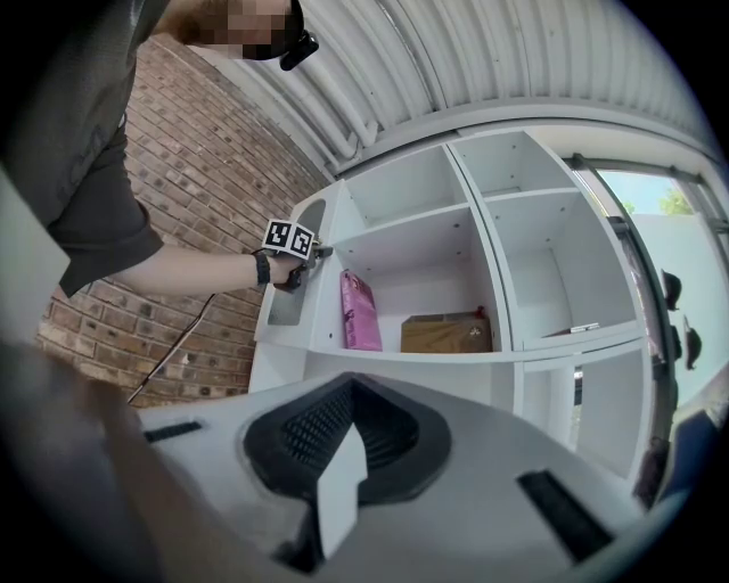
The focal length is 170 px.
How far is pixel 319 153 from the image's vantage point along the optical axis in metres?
1.139

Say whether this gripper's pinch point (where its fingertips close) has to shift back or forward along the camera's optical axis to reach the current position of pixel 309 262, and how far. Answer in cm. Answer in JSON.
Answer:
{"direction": "forward", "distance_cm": 28.5}

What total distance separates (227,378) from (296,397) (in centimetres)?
71.1

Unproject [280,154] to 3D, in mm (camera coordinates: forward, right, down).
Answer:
(819, -471, -824)

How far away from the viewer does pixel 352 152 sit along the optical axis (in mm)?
975

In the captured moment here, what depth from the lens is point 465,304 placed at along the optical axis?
467 millimetres

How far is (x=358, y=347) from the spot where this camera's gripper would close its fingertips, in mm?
321

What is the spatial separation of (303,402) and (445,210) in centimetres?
43.7

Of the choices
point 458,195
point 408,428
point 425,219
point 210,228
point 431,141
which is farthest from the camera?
point 431,141

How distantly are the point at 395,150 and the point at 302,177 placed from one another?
752mm

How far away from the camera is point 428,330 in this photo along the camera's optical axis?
1.177 ft

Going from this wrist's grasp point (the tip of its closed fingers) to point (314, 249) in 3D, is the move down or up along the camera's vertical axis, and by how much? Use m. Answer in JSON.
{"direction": "up", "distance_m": 0.156}

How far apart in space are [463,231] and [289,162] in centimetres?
107.6

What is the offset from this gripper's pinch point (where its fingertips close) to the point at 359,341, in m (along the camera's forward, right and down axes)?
(0.314, 0.007, 0.072)

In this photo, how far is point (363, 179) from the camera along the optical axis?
60.3 cm

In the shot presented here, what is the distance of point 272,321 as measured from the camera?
1.697ft

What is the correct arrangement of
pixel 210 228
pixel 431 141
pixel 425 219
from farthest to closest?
pixel 431 141 > pixel 210 228 > pixel 425 219

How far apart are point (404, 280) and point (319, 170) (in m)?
1.129

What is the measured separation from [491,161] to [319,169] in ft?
3.757

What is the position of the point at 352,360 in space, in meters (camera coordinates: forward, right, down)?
(0.600, -0.024, 0.252)

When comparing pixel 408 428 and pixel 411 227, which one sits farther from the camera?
pixel 411 227

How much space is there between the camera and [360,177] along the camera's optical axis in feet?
1.953

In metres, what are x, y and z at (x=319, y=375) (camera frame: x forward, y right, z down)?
(0.650, -0.161, 0.341)

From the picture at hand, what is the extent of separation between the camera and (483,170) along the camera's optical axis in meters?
0.460

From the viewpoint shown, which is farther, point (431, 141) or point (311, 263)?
point (431, 141)

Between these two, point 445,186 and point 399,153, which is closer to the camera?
point 445,186

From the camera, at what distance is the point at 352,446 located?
506mm
